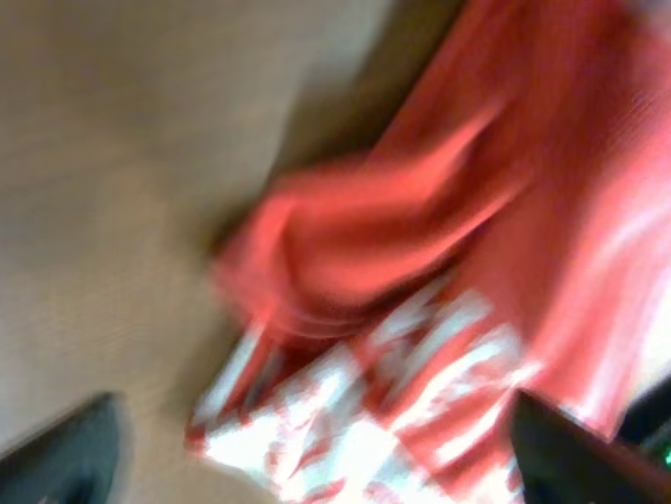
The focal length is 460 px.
Question: What's the as-the-crow-flies distance from point (105, 86) to point (262, 352) in inches? Format: JSON
Answer: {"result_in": 3.6}

Question: What's the camera's distance to point (11, 188) in inches? Format: JSON
Answer: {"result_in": 3.7}

Question: camera distance: point (105, 86) less than point (626, 125)? Format: JSON
Answer: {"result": true}

